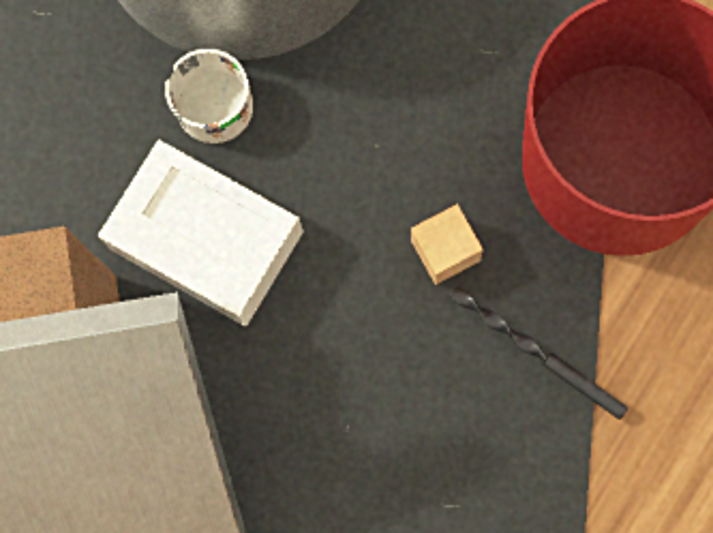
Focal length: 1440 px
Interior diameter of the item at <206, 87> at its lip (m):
0.032
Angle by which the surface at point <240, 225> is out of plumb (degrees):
90
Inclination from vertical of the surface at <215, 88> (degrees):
90
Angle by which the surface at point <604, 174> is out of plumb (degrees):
90
